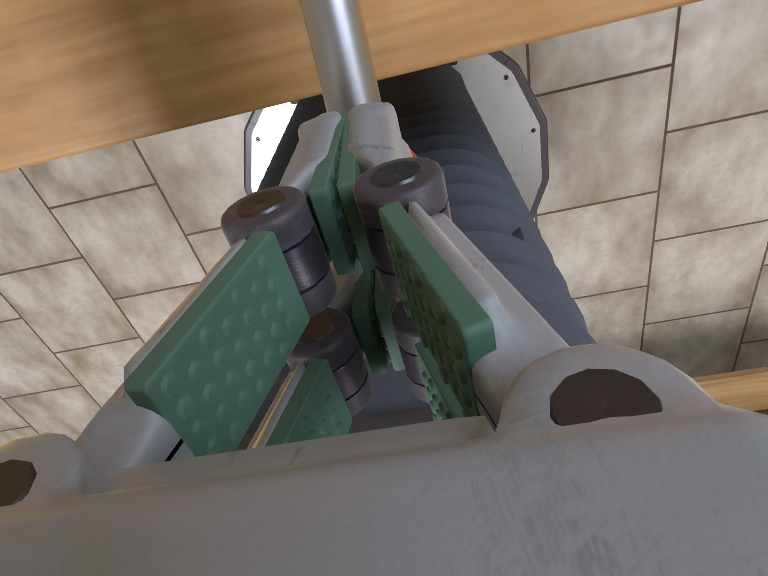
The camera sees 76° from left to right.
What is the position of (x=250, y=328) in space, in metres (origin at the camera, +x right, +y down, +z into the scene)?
(-0.020, 0.006, 0.075)

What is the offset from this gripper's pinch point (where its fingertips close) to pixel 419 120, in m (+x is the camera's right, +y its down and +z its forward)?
(0.045, -0.179, 0.446)

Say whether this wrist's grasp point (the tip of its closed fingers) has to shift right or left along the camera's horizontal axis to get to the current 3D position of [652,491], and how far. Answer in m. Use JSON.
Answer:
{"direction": "right", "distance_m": 0.021}

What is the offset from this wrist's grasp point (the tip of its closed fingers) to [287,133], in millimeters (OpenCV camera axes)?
(-127, -193, 541)

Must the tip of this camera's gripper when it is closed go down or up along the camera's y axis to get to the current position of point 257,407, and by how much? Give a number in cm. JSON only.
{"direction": "down", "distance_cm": 3.5}

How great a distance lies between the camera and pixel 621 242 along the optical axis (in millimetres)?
1340

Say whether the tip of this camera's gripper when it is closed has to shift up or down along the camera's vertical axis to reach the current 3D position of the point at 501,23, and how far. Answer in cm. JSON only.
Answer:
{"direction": "up", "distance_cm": 15.8}

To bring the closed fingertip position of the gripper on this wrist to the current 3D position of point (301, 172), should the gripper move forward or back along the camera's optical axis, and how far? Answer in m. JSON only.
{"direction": "back", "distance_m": 0.031}

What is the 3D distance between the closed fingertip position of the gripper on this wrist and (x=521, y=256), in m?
0.244

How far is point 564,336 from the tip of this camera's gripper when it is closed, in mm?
199

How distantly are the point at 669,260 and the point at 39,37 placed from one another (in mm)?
1471

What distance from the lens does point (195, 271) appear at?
1.393 metres

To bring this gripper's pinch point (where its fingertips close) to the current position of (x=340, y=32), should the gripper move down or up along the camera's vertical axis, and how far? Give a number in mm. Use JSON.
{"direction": "up", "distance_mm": 50}

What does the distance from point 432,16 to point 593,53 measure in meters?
0.904

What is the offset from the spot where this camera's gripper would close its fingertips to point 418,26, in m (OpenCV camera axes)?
(0.027, -0.157, 0.199)

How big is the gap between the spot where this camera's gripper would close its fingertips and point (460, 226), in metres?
0.258

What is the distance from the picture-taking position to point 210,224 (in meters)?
1.302

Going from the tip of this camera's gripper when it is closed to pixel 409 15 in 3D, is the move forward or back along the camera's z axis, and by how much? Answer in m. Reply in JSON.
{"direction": "forward", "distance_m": 0.195}

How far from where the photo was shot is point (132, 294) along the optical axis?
1.441 metres

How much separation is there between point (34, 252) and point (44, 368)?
0.481 meters
